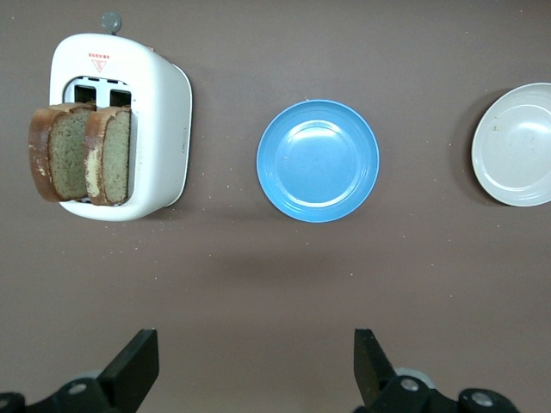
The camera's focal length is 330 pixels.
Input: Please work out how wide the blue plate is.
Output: About 7.7 inches
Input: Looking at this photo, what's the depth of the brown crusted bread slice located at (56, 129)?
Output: About 13.1 inches
